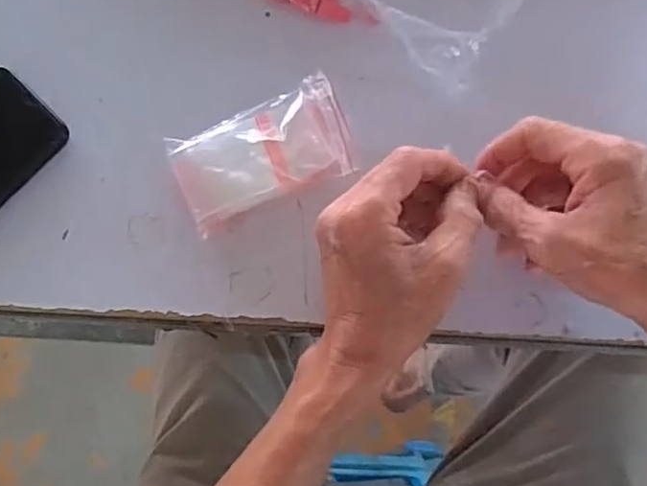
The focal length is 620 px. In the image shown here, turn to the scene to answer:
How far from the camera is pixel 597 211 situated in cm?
33.4

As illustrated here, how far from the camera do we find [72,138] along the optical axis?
1.366ft

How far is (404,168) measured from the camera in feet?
1.105

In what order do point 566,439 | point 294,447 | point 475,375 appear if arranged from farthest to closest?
point 475,375 → point 566,439 → point 294,447

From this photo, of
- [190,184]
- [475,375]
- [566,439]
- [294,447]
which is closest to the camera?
[294,447]

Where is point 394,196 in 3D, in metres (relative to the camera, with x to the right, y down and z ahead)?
(0.036, -0.023, 0.332)

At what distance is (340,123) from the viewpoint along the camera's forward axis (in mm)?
401

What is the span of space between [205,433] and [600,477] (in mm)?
302

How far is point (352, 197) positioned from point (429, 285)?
0.061 meters

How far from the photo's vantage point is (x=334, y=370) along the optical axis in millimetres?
340

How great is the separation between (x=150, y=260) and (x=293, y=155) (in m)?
0.117

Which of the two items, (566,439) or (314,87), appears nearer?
(314,87)

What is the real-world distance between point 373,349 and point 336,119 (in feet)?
0.499

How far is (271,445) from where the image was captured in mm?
334

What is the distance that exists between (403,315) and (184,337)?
257mm

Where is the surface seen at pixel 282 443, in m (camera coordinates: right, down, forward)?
(-0.023, 0.109, 0.330)

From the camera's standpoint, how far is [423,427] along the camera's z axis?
1086 millimetres

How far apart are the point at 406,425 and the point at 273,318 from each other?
2.490 ft

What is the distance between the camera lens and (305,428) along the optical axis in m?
0.330

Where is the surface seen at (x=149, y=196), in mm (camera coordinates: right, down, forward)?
(-118, -31, 411)

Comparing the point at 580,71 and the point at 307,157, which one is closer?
the point at 307,157

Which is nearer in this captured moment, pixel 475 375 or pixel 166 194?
pixel 166 194

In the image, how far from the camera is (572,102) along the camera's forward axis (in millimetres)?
543
